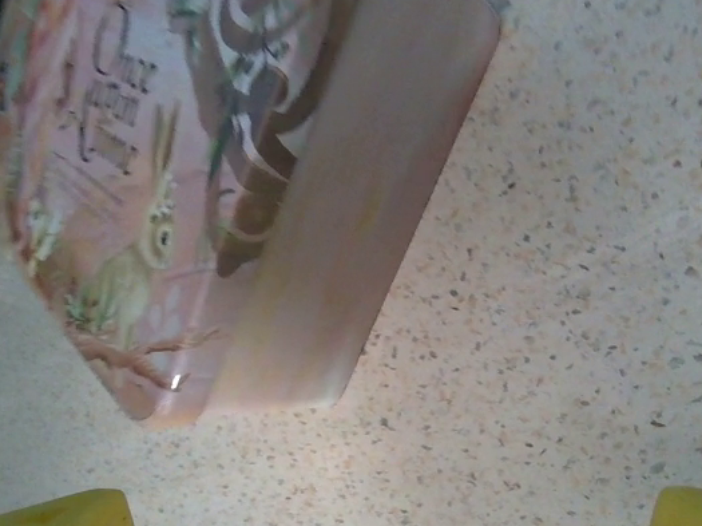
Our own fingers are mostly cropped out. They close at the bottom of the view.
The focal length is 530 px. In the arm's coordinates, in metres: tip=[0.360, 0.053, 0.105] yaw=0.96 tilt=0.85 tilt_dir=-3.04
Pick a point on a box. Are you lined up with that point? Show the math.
Box: at (206, 170)
Where the gripper would land, going straight down: (563, 460)
Gap right in the image: about -0.072 m
Gap up in the image: about 0.087 m
Image right, in the arm's axes = (cos(yaw), sin(yaw)) = (cos(0.96), sin(0.96)) = (0.574, 0.819)
Image up, in the arm's axes = (-sin(yaw), cos(yaw)) = (-0.819, 0.574)
Move = gap right * image right + gap up * image up = -0.072 * (0.574, 0.819) + 0.087 * (-0.819, 0.574) = (-0.113, -0.009) m
New position = tip + move = (0.360, 0.053) + (-0.113, -0.009) = (0.247, 0.044) m
Length of the move = sqrt((-0.113)^2 + (-0.009)^2) = 0.113 m
Lined up (within 0.02 m)? 0.113 >= 0.02, so no
